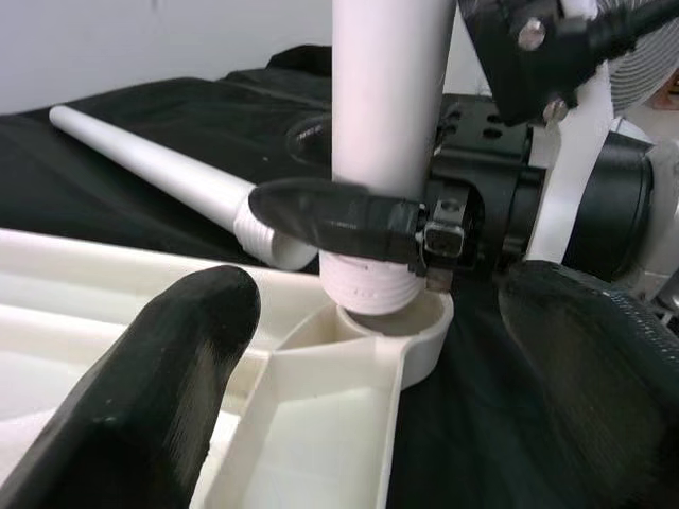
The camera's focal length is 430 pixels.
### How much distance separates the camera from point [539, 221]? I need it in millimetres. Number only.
130

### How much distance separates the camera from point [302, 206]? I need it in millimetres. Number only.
143

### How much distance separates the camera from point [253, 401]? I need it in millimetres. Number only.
167

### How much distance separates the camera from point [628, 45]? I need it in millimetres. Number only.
96

